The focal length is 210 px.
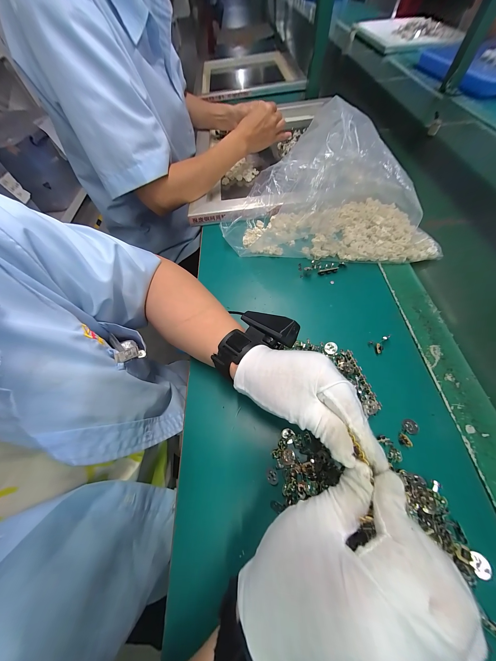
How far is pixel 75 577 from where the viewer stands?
0.476 feet

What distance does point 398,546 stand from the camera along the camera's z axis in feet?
0.343

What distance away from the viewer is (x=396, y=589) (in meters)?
0.094

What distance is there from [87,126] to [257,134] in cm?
31.1

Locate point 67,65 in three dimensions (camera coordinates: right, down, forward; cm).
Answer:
(-24.3, -35.6, 28.2)

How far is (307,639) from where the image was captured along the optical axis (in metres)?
0.099

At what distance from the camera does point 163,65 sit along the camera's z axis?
425mm

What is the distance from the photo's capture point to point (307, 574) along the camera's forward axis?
0.111 meters

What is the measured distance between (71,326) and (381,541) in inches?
10.55

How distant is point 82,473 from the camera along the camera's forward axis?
0.551 feet

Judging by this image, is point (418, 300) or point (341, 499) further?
point (418, 300)

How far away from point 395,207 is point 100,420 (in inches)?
21.60

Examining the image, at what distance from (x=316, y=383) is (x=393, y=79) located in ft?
4.545

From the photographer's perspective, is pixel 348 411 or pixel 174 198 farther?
pixel 174 198

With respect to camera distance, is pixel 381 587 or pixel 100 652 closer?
pixel 381 587

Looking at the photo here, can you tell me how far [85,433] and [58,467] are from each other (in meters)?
0.027

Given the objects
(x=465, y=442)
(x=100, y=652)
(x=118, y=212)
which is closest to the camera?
(x=100, y=652)

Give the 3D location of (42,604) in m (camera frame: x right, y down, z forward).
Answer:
(-0.124, 0.166, 0.127)

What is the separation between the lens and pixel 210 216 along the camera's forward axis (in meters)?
0.420

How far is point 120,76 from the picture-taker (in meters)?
0.309

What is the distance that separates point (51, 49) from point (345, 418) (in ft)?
1.827

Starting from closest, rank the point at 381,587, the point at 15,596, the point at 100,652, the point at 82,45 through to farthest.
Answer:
the point at 381,587 < the point at 15,596 < the point at 100,652 < the point at 82,45

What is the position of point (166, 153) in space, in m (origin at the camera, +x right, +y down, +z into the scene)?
(-0.148, -0.320, 0.379)
